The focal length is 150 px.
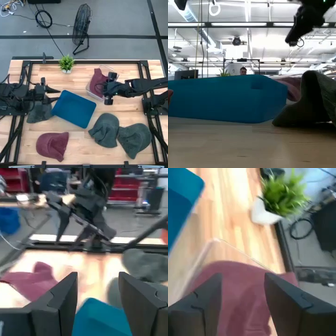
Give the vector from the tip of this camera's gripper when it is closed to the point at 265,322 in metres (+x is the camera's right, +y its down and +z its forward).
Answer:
(0.024, 0.082, 0.112)

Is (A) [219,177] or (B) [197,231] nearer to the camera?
(B) [197,231]

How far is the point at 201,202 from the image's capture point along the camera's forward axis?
37.2 centimetres

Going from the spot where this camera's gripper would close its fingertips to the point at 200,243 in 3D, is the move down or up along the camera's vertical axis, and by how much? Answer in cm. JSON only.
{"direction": "up", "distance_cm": 3.9}

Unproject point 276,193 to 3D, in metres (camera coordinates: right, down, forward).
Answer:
(0.056, -0.140, 0.370)

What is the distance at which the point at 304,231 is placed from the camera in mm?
2218

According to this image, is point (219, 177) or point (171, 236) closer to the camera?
point (171, 236)

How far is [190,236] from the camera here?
322 mm

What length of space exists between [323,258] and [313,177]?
1.84 meters

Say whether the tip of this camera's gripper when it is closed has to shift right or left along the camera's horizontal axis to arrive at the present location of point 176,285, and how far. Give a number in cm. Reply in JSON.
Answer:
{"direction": "left", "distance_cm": 13.9}

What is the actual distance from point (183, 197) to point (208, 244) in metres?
0.13

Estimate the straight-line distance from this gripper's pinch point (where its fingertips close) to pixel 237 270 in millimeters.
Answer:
141

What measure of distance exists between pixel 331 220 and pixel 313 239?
0.34 m

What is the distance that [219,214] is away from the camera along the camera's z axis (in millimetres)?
391

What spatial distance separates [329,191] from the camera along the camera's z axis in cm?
326.4

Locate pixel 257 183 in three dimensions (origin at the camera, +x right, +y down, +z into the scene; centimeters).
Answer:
(1.5, -24.2, 53.8)

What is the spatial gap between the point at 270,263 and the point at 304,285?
158.8 centimetres

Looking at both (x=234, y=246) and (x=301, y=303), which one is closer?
(x=301, y=303)

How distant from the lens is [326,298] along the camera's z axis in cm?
203.3

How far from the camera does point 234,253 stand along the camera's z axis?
37.9 centimetres

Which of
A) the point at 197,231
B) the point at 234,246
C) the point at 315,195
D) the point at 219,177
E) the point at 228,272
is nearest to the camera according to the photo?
the point at 228,272

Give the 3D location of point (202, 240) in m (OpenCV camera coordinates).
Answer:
(-0.114, -0.026, 0.337)

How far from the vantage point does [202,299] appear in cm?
6.3

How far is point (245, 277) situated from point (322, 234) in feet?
7.82

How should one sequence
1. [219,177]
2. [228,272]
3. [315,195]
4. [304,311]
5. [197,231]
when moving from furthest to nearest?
1. [315,195]
2. [219,177]
3. [197,231]
4. [228,272]
5. [304,311]

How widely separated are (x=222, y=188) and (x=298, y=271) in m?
1.16

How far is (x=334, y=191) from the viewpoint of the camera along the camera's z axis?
3.34 meters
